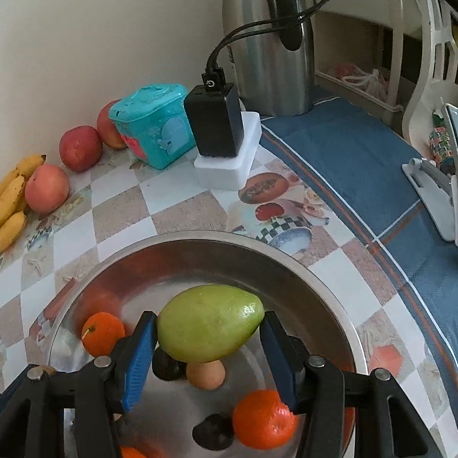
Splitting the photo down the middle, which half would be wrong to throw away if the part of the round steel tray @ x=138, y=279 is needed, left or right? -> left
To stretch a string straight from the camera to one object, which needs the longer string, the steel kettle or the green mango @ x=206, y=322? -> the steel kettle
